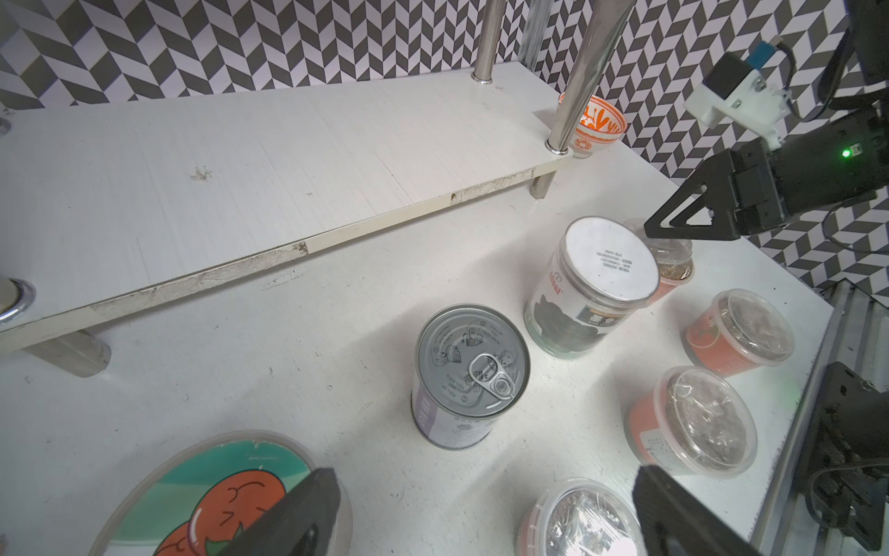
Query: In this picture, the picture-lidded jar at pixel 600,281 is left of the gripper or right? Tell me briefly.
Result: Right!
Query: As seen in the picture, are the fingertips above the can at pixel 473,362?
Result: Nope.
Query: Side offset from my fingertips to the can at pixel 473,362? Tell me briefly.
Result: Roughly 0.3 centimetres to the right.
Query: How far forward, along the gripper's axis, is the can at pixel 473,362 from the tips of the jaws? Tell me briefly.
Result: About 9.5 centimetres along the axis.
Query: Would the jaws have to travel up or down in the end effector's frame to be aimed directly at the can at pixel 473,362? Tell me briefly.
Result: Move down.
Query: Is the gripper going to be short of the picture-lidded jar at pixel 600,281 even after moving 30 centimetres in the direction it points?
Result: nope
